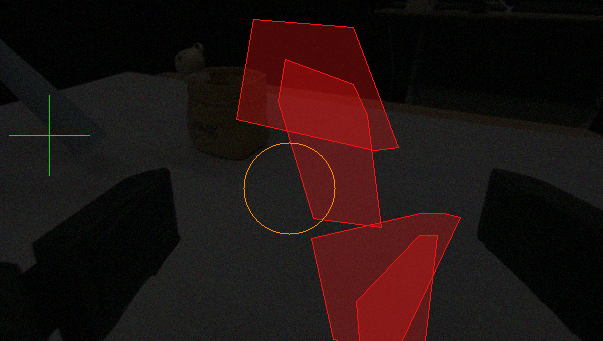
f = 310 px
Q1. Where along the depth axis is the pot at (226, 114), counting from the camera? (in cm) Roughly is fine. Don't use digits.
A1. Twenty-nine centimetres

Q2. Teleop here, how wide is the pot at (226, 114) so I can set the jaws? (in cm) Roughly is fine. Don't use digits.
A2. Eight centimetres

